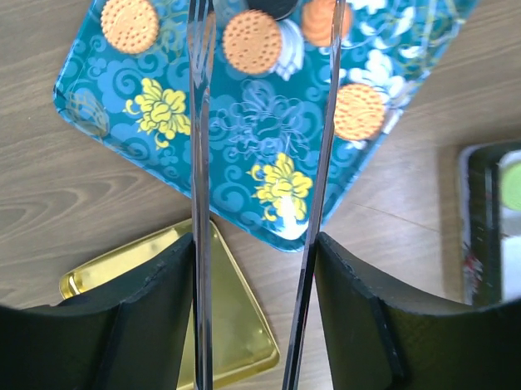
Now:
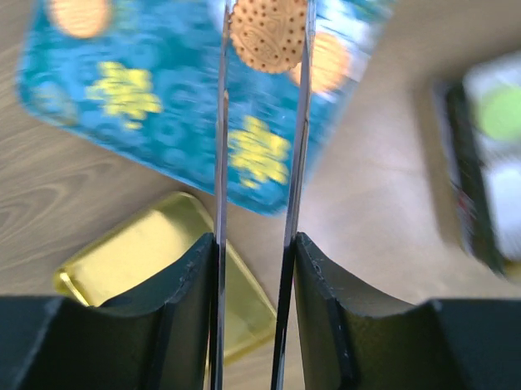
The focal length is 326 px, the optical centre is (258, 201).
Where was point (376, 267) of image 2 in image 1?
hidden
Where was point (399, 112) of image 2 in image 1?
[422, 168]
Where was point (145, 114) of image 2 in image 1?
[176, 134]
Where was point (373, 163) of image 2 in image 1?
[390, 212]
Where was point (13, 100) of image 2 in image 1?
[47, 101]
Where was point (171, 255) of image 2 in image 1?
hidden
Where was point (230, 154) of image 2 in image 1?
[256, 187]
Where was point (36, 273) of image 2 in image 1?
[44, 272]
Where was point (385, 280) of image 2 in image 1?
hidden
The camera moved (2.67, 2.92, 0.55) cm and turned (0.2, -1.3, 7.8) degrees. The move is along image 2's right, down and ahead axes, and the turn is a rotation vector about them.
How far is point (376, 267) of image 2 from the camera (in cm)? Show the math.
Match in image 1: hidden, so can't triangulate
Depth ≈ 31.3 cm
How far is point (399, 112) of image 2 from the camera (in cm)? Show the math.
Match in image 1: (422, 168)
Lens distortion: small
Corrected for the turn = (422, 168) rotated by (-0.2, 1.3, -7.8) degrees = (425, 146)
Disparity in y = 146 - 112 = 34 px
Pixels from centre = 146 - 201 = -55 px
Depth = (focal length × move down - pixels from centre × move ahead) / disparity = (326 × 2.92 - (-55) × 0.55) / 34 = (951.92 - (-30.25)) / 34 = 982.17 / 34 = 28.9 cm
